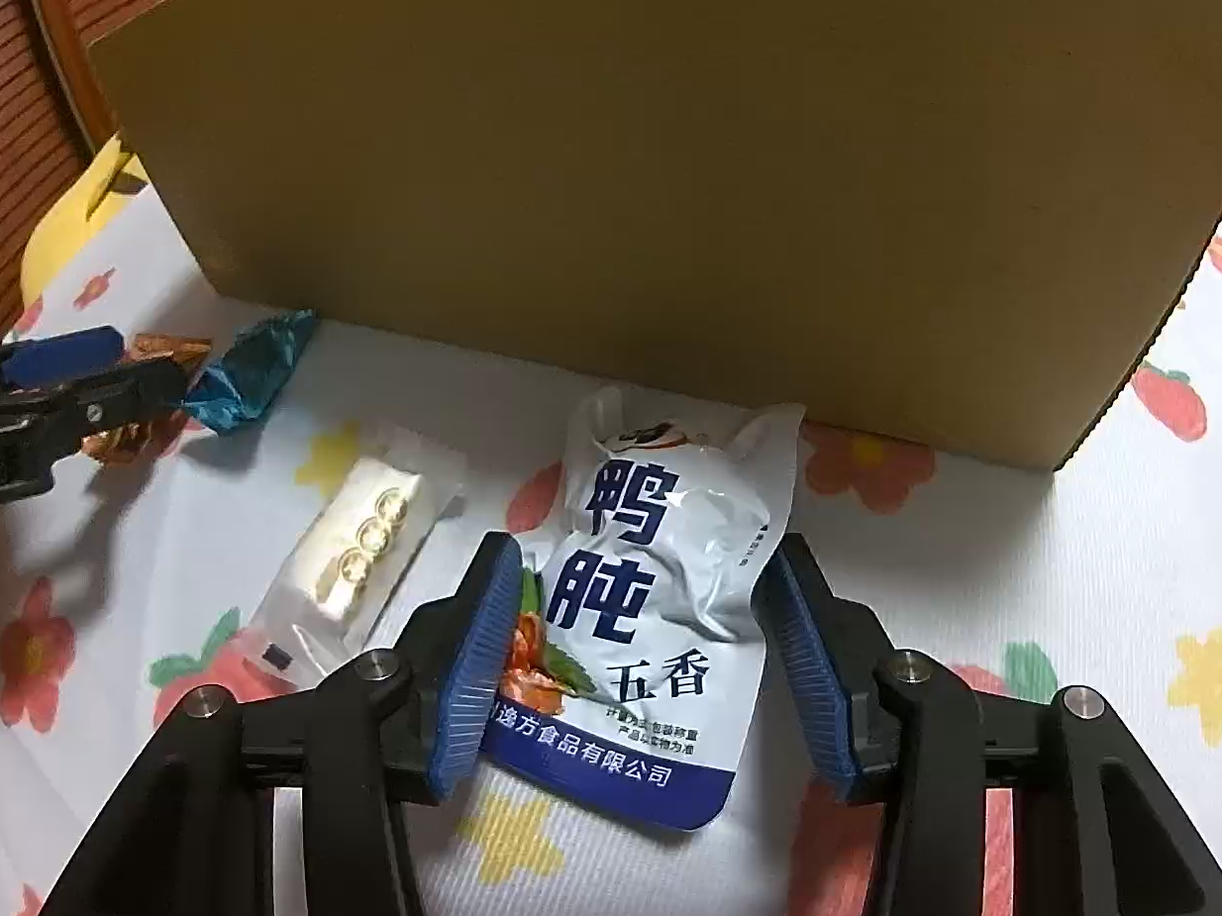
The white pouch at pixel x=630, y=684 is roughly 0.041 m across.
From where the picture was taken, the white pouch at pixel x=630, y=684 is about 0.100 m away.
